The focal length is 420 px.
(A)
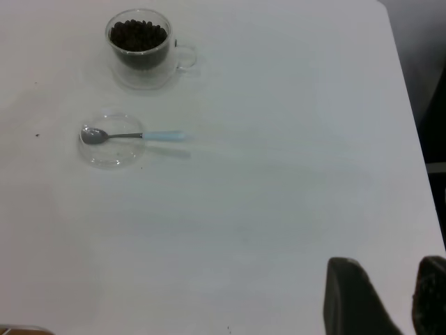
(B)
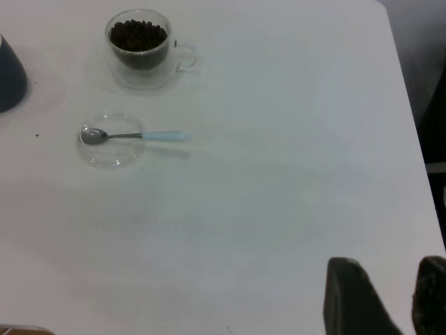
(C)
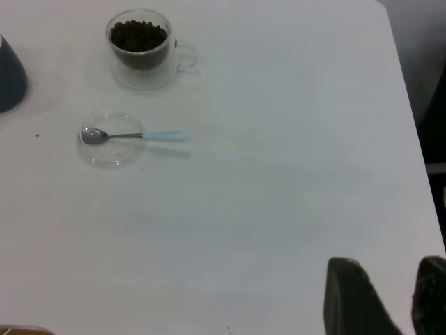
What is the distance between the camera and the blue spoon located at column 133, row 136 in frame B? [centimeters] 56.6 centimeters
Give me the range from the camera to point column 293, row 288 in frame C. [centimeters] 46.9 centimeters
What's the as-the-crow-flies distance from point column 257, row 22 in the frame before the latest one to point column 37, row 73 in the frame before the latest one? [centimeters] 34.9 centimeters
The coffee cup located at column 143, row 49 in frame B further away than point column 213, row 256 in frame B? yes
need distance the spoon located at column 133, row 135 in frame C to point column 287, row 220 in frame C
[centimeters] 23.1 centimeters
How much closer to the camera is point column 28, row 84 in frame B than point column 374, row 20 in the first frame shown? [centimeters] 9.4 centimeters
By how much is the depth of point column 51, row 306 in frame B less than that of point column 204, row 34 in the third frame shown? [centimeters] 22.6 centimeters
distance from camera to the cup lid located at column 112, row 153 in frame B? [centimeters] 55.2 centimeters
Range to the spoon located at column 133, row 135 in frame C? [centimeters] 56.7 centimeters
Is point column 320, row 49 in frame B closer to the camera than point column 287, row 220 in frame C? no
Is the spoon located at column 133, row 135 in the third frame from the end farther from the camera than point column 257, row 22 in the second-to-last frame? no
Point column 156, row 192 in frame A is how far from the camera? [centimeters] 52.4 centimeters
